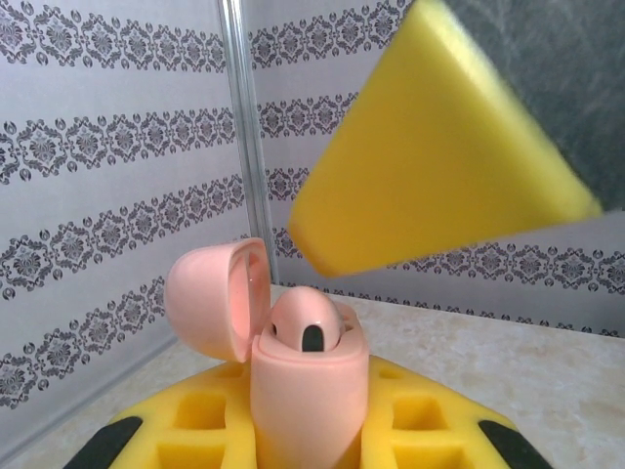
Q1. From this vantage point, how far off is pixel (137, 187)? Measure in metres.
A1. about 0.607 metres

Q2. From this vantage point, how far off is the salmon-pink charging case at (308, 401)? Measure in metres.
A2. about 0.058 metres

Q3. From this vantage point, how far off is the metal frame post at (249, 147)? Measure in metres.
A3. about 0.808 metres

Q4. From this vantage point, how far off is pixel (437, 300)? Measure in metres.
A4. about 0.733 metres

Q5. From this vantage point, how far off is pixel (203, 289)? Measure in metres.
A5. about 0.063 metres

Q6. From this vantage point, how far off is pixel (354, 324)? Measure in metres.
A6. about 0.077 metres

